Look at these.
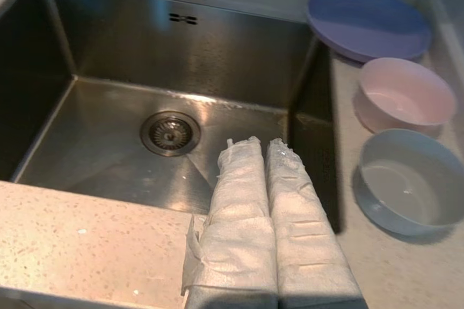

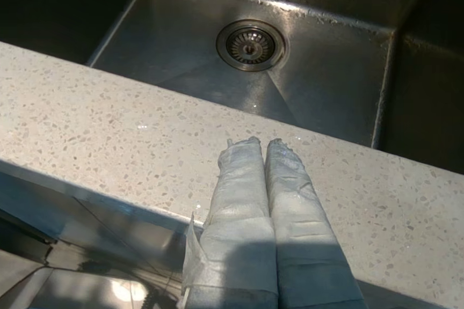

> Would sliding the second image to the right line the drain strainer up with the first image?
No.
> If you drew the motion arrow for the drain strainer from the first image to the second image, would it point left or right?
Right.
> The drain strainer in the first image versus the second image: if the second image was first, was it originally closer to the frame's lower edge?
No.
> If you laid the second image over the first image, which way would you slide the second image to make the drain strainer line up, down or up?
Down.
